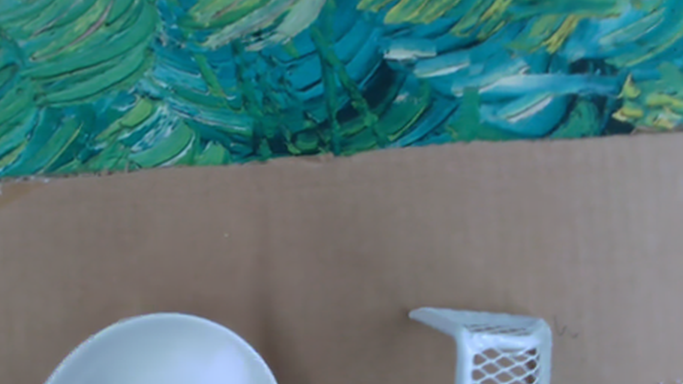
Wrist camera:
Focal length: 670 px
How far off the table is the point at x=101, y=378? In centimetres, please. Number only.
3.0

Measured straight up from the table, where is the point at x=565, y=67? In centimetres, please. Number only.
0.0

